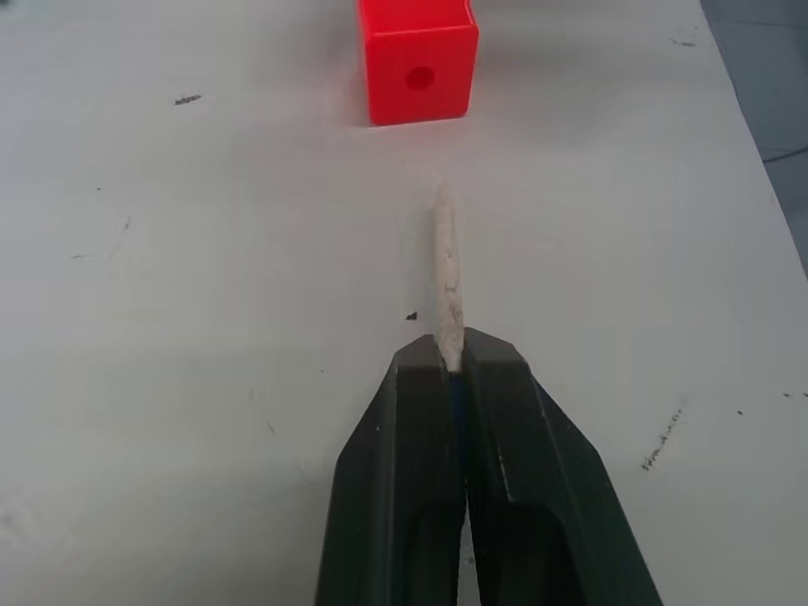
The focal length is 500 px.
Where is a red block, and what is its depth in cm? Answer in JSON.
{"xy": [417, 57], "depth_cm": 12.9}
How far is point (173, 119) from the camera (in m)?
0.153
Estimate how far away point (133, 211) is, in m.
0.137
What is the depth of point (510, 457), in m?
0.062
